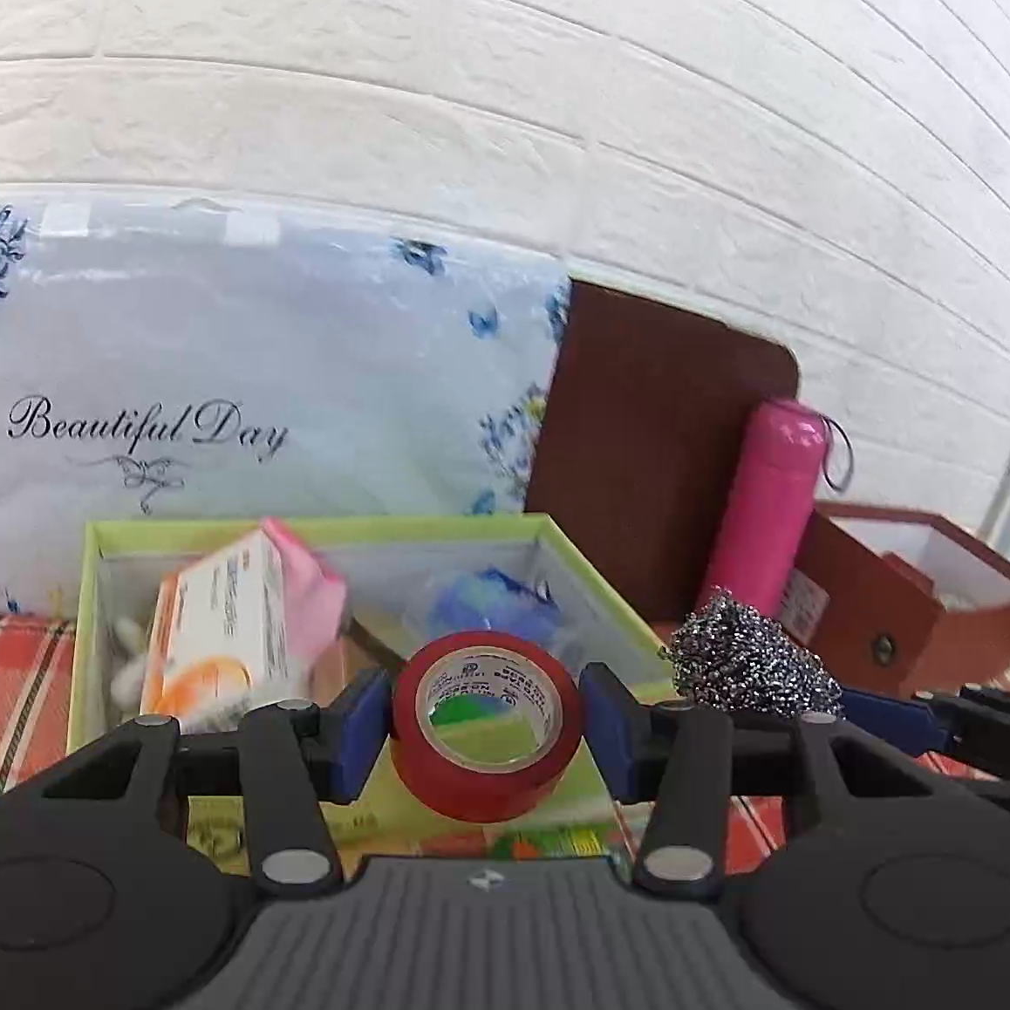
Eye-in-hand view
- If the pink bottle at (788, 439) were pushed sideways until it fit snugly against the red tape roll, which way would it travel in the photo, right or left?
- left
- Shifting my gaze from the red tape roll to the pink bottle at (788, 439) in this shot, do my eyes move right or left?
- right
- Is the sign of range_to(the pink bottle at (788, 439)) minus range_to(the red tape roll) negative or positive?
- positive
